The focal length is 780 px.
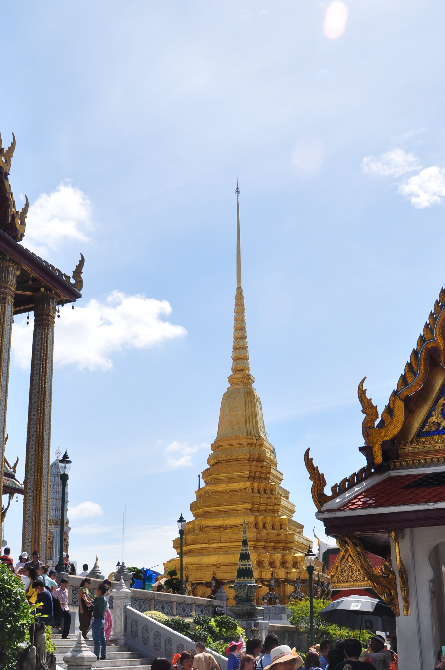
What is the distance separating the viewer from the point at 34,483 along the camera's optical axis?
2021 centimetres

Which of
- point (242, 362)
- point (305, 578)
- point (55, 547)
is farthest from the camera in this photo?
point (55, 547)

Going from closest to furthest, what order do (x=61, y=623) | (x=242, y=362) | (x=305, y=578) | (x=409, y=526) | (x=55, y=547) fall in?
(x=409, y=526)
(x=61, y=623)
(x=305, y=578)
(x=242, y=362)
(x=55, y=547)

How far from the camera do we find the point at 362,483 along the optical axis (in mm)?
8484

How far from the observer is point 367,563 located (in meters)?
8.14

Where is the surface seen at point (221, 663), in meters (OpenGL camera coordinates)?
(-0.03, -7.32, -16.94)

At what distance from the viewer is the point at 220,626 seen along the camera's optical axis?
72.4 ft

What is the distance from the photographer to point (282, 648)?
18.5 feet

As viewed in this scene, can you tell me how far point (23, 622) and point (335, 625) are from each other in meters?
17.6

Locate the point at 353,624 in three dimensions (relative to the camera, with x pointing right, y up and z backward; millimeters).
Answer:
(2699, -5971, -15650)

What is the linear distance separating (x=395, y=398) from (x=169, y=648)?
10.7m

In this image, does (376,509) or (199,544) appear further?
(199,544)

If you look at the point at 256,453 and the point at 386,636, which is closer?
the point at 386,636

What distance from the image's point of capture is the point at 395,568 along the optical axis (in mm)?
7937

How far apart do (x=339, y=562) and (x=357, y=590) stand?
1161 millimetres

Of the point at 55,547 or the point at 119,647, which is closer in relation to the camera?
the point at 119,647

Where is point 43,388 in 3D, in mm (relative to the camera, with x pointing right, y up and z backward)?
(-4838, -1469, -21228)

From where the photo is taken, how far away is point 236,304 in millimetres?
48974

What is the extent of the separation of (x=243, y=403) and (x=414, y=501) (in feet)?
121

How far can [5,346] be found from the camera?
19252 millimetres

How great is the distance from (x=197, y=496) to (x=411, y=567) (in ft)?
113

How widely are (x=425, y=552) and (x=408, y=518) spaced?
745 millimetres

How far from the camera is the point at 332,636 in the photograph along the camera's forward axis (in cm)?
2697
